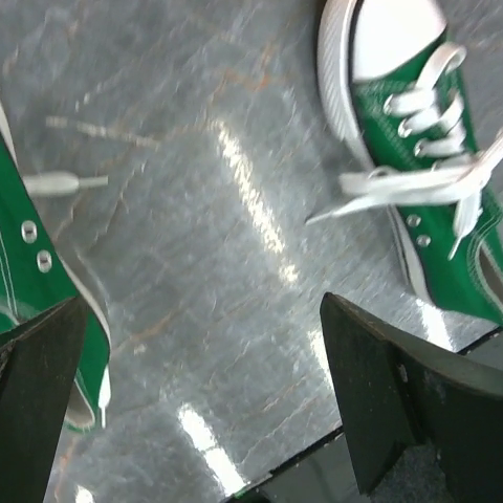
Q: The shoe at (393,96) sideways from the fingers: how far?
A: 4.4 inches right
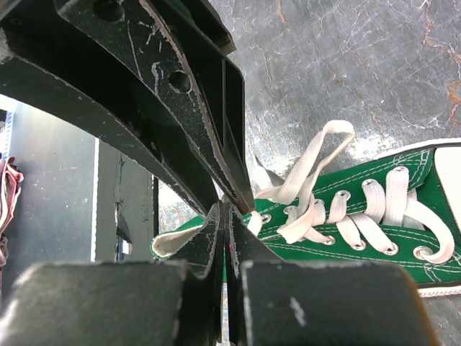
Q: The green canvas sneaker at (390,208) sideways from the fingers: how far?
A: 3.8 inches right
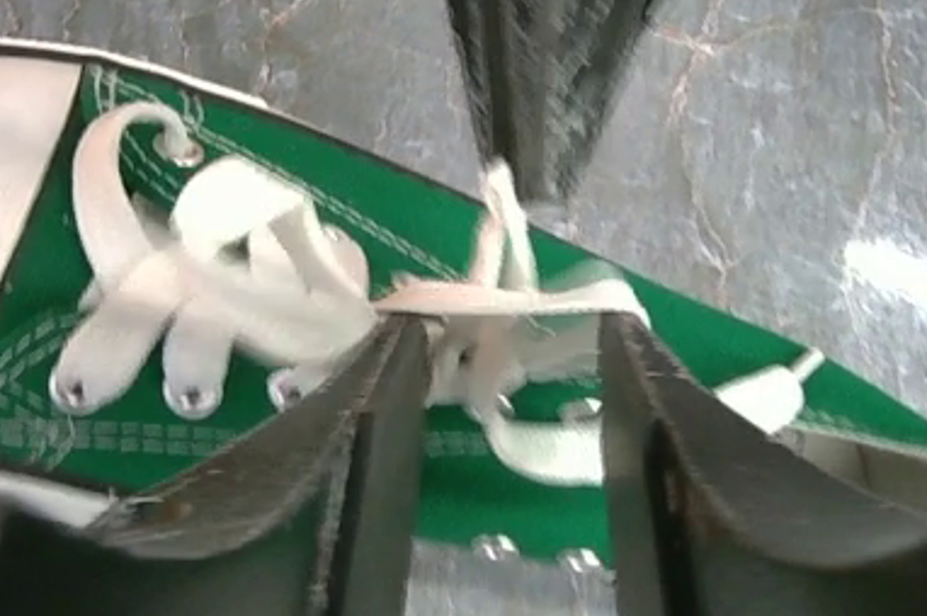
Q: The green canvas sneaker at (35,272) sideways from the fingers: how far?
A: 3.2 inches left
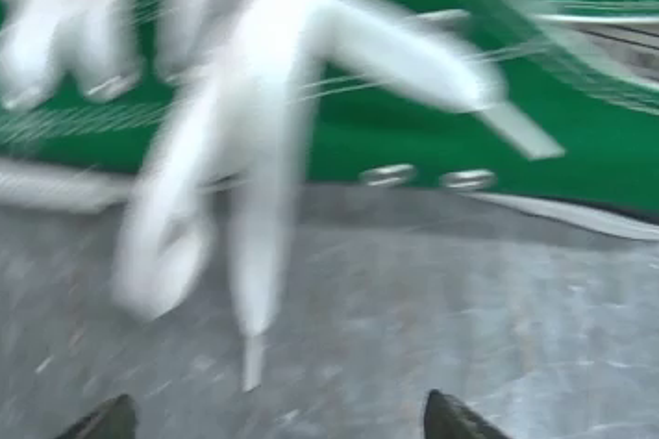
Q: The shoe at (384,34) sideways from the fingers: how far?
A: 0.7 inches right
